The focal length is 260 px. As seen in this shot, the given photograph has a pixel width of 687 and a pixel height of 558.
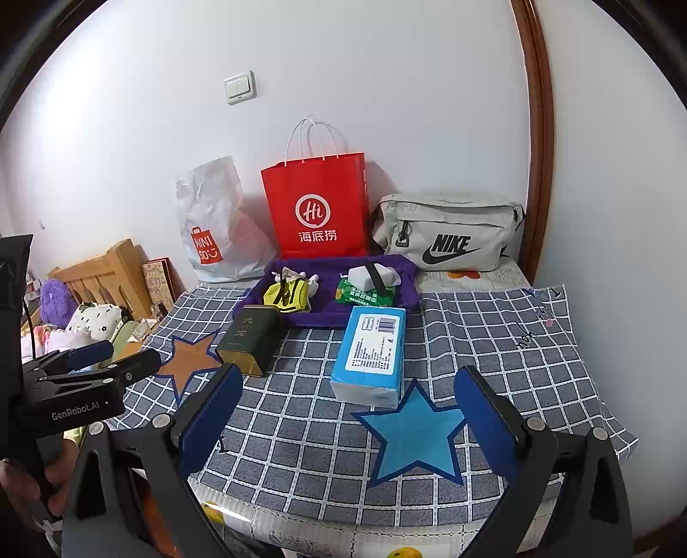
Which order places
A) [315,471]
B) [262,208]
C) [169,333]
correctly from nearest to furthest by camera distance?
[315,471]
[169,333]
[262,208]

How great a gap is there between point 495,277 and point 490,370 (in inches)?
11.88

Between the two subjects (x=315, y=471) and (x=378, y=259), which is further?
(x=378, y=259)

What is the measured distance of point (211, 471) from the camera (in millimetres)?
265

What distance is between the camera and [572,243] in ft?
1.548

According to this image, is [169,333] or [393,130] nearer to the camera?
[169,333]

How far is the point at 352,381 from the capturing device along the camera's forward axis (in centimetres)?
32.9

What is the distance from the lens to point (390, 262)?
0.617 meters

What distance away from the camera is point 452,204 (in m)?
0.561

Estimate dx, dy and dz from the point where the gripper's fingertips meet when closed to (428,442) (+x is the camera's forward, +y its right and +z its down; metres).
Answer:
(0.160, 0.101, 0.156)

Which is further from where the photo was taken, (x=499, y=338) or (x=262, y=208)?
(x=262, y=208)

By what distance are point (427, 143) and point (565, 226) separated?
1.394 feet

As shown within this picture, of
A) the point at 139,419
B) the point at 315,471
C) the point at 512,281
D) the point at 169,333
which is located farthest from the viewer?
the point at 512,281

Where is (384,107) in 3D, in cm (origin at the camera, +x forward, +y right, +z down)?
(54.4, 8.9, -46.4)

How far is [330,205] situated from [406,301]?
0.283 meters

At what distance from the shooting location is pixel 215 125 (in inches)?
23.06

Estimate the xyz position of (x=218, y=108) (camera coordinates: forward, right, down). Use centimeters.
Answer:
(55.6, -37.6, -53.0)

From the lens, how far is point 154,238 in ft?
2.702

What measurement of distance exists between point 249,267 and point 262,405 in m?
0.392

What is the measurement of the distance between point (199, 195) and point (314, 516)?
646 mm

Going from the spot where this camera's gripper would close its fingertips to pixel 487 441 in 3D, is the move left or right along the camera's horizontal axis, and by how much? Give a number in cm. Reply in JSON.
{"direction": "right", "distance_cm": 4.9}

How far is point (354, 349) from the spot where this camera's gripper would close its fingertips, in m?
0.248

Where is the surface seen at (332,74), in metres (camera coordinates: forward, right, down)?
(0.501, -0.041, -0.551)

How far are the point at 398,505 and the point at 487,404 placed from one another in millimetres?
251

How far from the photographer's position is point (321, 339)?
0.476 meters

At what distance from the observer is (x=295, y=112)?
0.568 meters

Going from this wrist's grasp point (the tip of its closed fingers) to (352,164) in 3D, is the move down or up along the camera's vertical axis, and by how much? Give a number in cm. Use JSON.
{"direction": "up", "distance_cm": 31.4}
